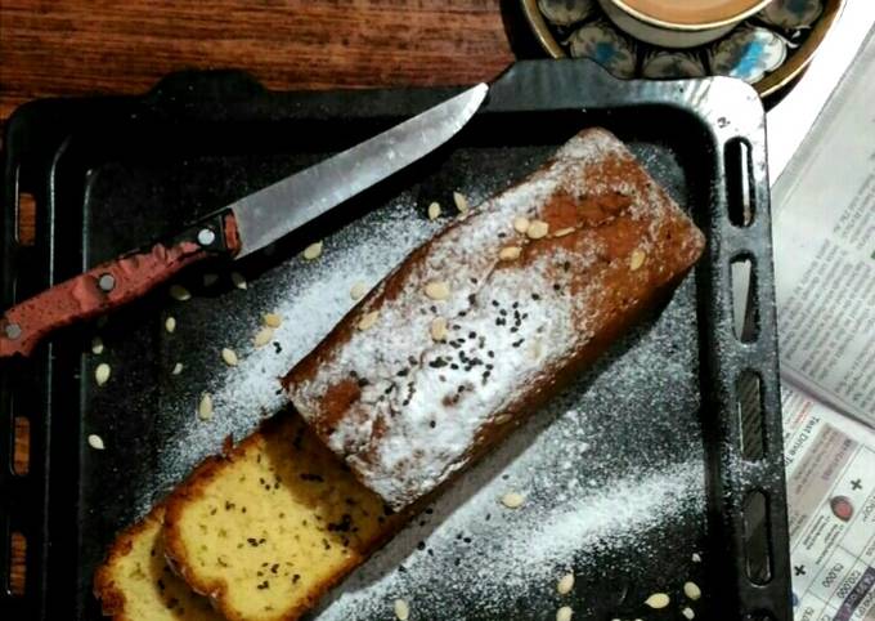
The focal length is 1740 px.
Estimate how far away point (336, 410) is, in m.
0.745
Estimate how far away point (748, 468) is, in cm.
77.4
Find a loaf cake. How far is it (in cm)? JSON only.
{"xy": [492, 318], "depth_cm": 74.6}
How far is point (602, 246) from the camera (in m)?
0.751
